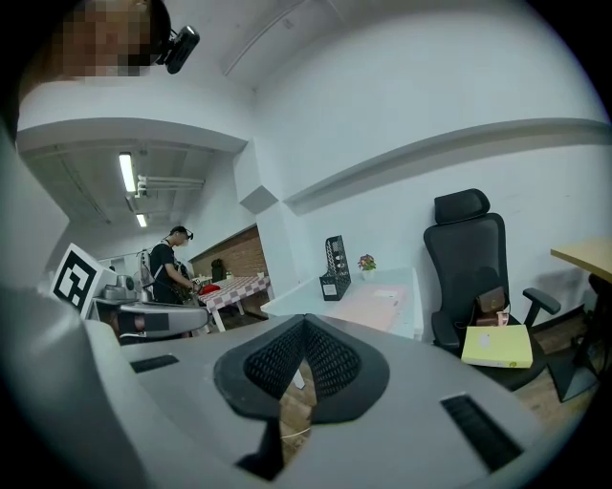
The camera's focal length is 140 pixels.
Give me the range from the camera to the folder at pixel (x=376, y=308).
445 mm
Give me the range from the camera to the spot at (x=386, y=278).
779 mm
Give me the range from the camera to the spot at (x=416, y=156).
722 mm
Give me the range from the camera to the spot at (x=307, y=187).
1086 mm
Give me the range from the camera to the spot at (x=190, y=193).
3259 mm
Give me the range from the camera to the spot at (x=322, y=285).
707 mm
